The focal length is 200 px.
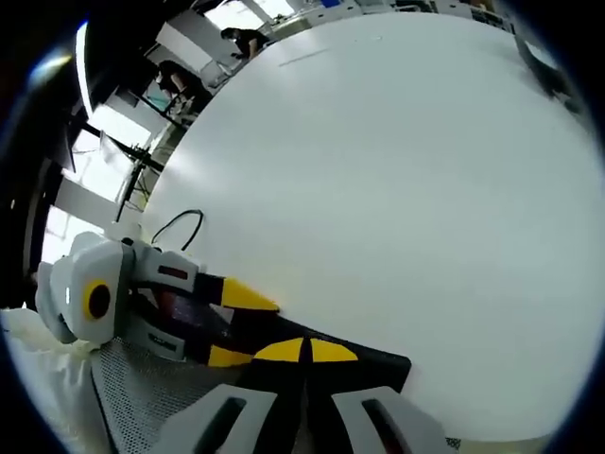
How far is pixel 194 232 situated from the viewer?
0.290 m

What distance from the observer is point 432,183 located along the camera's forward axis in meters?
0.133

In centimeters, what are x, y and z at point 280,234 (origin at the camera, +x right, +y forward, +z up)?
(-2.4, 19.7, 0.8)

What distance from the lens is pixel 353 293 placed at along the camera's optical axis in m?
0.143

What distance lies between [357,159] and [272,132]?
6.34 inches

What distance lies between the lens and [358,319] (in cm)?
13.4

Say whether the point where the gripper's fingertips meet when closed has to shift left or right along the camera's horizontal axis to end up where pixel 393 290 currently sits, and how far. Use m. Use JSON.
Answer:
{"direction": "right", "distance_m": 0.052}

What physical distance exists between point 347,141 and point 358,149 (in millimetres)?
21

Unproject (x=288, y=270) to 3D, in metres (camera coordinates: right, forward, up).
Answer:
(-0.014, 0.178, -0.026)

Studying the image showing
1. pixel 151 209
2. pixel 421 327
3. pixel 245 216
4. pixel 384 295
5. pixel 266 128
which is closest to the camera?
pixel 421 327

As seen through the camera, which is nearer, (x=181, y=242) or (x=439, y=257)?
(x=439, y=257)

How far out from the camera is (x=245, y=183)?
0.847ft

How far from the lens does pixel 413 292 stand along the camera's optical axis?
0.121 meters

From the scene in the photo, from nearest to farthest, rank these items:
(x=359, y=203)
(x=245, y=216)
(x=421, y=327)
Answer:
(x=421, y=327)
(x=359, y=203)
(x=245, y=216)

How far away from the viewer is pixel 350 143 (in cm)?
18.9

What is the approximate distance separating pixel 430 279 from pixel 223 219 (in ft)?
0.817

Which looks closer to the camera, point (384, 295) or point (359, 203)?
point (384, 295)

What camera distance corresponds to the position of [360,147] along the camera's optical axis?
0.592 feet

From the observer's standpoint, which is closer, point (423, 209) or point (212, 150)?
point (423, 209)

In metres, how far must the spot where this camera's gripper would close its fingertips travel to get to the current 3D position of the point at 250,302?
0.056

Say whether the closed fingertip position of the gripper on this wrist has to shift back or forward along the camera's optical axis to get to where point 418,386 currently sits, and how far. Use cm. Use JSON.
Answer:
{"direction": "back", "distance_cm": 3.4}

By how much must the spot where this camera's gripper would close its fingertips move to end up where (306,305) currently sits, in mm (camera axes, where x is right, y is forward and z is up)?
(-9, 30, 3)

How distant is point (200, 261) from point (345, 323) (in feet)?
0.707

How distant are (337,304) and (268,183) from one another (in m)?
0.161

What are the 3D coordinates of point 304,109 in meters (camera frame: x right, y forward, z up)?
(0.001, 0.253, 0.200)

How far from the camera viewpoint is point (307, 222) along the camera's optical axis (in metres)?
0.184

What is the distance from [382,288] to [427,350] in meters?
0.058
